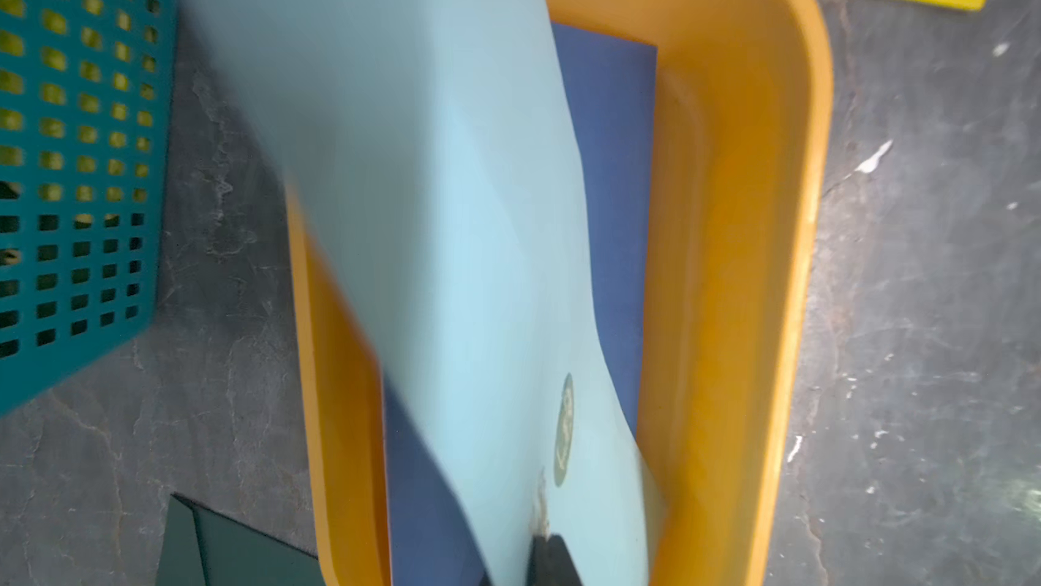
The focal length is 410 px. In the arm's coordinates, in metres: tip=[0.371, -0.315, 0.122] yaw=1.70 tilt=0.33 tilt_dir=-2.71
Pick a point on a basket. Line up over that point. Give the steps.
Basket: pixel (60, 21)
Going straight down, the gripper lands at: (550, 388)
Error right in the image ≈ -0.166 m
Error up in the image ≈ 0.138 m
Image right, in the arm's axes = (cos(yaw), sin(yaw)) = (cos(1.70), sin(1.70)) = (-0.129, 0.992)
Image up, in the arm's axes = (-sin(yaw), cos(yaw)) = (-0.992, -0.129)
Move = error right * image right + error up * image up = -0.166 * (-0.129, 0.992) + 0.138 * (-0.992, -0.129) = (-0.115, -0.182) m
Goal = tip + move = (0.371, -0.315) + (-0.115, -0.182) = (0.256, -0.497) m
Distance to move = sqrt((-0.115)^2 + (-0.182)^2) = 0.215 m
Already lined up (within 0.02 m)? 0.215 >= 0.02, so no
